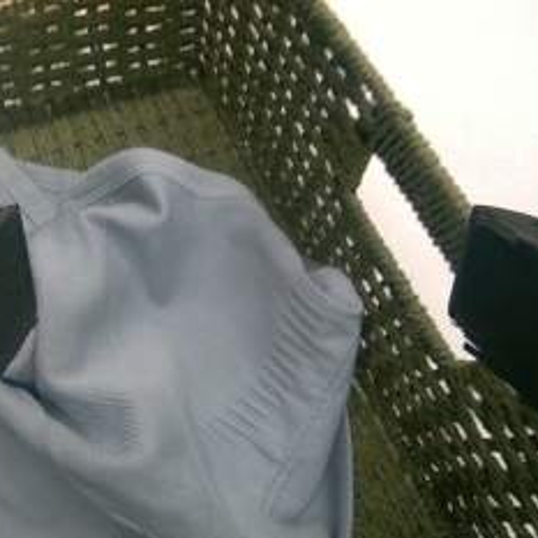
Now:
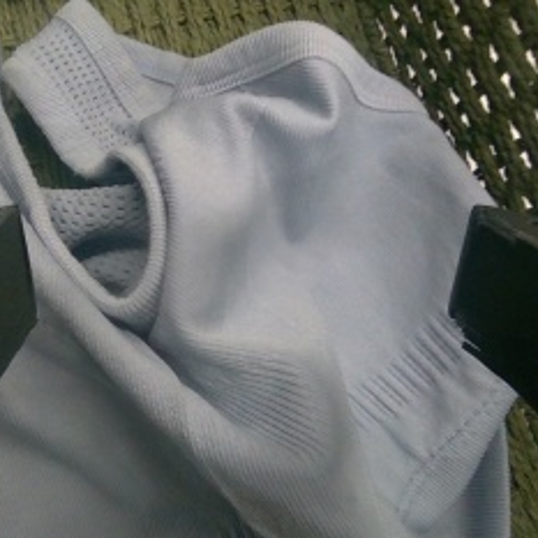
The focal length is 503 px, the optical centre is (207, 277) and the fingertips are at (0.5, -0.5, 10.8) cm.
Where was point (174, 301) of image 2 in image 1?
[43, 361]
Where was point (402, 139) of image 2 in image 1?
[234, 217]
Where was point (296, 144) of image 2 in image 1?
[140, 236]
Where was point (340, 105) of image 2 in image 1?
[170, 203]
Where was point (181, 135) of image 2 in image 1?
[50, 242]
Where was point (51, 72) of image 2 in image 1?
out of view
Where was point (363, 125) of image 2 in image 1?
[203, 211]
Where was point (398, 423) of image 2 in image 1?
[259, 436]
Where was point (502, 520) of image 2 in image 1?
[348, 502]
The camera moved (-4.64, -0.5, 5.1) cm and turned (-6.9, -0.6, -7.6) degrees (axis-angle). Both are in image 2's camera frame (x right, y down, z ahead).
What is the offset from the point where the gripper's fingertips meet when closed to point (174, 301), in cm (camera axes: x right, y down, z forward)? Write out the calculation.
Match in image 1: (43, 361)
Lens distortion: small
Corrected for the turn = (43, 361) rotated by (6.9, 0.6, 7.6) degrees = (45, 278)
Shift in x = 45 - 174 = -129 px
Pixels from centre = 45 - 207 = -162 px
Depth = (focal length * move right - pixels from centre * move ahead) / shift = (503 * (-4.64) - (-162) * 5.1) / (-129) = (-2333.92 - (-826.2)) / (-129) = -1507.72 / (-129) = 11.7 cm
Right of the camera = (x - centre x) * depth / focal length = (174 - 207) * 11.7 / 503 = -0.8 cm
Down from the camera = (y - centre y) * depth / focal length = (301 - 277) * 11.7 / 503 = 0.6 cm
From the fingertips = (right, down, depth) - fingertips = (-0.8, 0.6, 11.7) - (0.5, -0.5, 10.8) = (-1.3, 1.1, 0.9) cm
Would closing now pinch that exact spot? maybe
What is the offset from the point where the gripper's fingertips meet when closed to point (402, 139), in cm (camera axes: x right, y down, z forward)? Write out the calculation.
Match in image 1: (234, 217)
Lens distortion: small
Corrected for the turn = (234, 217) rotated by (6.9, 0.6, 7.6) degrees = (252, 159)
Shift in x = 252 - 402 = -150 px
Pixels from centre = 252 - 207 = 45 px
Depth = (focal length * move right - pixels from centre * move ahead) / shift = (503 * (-4.64) - 45 * 5.1) / (-150) = (-2333.92 - 229.5) / (-150) = -2563.42 / (-150) = 17.1 cm
Right of the camera = (x - centre x) * depth / focal length = (402 - 207) * 17.1 / 503 = 6.6 cm
Down from the camera = (y - centre y) * depth / focal length = (139 - 277) * 17.1 / 503 = -4.7 cm
From the fingertips = (right, down, depth) - fingertips = (6.6, -4.7, 17.1) - (0.5, -0.5, 10.8) = (6.1, -4.2, 6.3) cm
Would closing now pinch that exact spot? no
